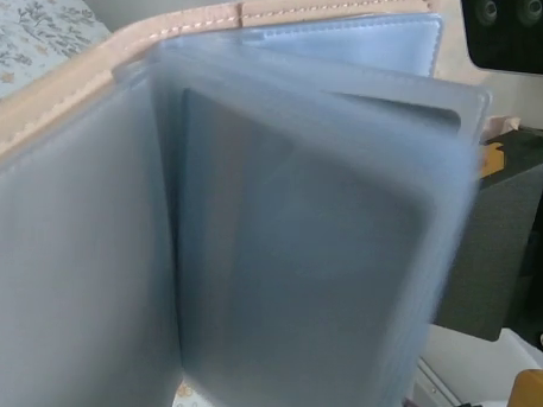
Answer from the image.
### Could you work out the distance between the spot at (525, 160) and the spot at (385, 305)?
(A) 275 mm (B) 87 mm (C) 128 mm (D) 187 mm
B

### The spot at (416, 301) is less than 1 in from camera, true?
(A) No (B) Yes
A

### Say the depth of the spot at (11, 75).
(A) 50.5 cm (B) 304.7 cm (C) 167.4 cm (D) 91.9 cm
A

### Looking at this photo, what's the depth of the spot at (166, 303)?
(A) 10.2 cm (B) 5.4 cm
A

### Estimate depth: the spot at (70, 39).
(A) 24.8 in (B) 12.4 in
A

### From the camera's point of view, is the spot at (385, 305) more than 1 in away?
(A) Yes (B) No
A

